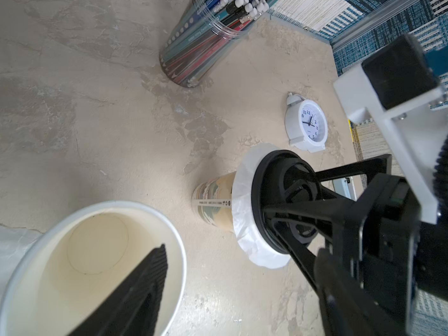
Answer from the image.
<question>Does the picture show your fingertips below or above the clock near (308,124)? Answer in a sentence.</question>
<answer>The fingertips appear below the clock near (308,124) in the picture.</answer>
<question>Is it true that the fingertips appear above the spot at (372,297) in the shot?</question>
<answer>Yes.</answer>
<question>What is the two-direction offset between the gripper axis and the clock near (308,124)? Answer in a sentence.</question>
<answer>The in-plane displacement from the gripper axis to the clock near (308,124) amounts to 15.5 cm to the right and 10.7 cm down.</answer>
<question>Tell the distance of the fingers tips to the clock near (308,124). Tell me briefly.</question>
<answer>About 44.1 cm from the clock near (308,124).</answer>
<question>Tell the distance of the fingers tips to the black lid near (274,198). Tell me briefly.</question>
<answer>About 9.6 cm from the black lid near (274,198).</answer>
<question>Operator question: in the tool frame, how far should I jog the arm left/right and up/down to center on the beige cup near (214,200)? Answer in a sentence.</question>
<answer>It's 3.4 cm to the left and 9.6 cm down.</answer>
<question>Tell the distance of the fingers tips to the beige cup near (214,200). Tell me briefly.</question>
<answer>About 17.7 cm from the beige cup near (214,200).</answer>
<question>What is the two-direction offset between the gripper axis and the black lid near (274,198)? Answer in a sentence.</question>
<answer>To center the black lid near (274,198) on the tool axis, the gripper moves 2.8 cm to the right and 4.0 cm down.</answer>
